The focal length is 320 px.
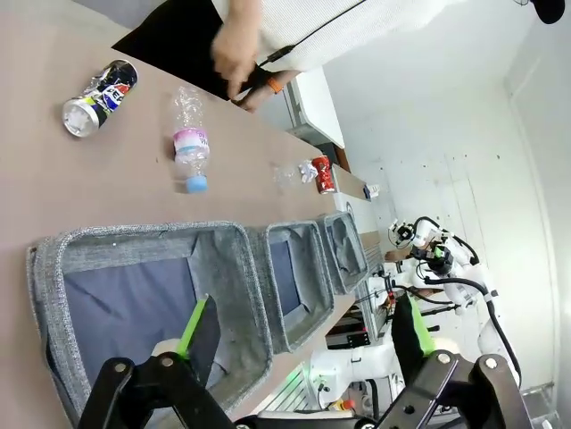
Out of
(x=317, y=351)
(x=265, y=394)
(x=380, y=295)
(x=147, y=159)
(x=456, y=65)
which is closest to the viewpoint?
(x=147, y=159)

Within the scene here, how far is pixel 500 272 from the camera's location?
299.2cm

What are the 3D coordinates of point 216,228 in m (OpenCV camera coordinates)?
(-0.096, 0.011, 0.424)

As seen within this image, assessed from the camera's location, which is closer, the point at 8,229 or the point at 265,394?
the point at 8,229

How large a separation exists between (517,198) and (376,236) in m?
1.722

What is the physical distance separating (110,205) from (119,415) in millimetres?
333

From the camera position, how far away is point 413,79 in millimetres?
3124

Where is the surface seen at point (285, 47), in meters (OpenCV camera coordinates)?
(-0.008, -0.380, 0.649)

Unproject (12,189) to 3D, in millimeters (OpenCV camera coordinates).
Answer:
(-272, -30, 234)

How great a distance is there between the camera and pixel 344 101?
12.050ft

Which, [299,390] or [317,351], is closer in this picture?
[299,390]

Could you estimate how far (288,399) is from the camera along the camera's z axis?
2.818ft

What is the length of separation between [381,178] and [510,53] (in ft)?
6.818

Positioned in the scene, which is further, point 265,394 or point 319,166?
point 319,166

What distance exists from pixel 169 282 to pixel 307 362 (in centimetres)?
74.2

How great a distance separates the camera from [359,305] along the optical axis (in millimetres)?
2047

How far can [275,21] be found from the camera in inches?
22.95

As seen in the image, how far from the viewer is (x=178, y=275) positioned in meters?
0.421

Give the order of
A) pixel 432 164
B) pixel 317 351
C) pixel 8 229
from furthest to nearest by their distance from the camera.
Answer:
pixel 432 164, pixel 317 351, pixel 8 229

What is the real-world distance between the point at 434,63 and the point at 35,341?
141.15 inches

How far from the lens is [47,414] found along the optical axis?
20.3cm

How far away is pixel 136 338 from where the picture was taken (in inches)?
12.99

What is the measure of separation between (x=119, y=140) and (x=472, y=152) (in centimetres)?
364.5
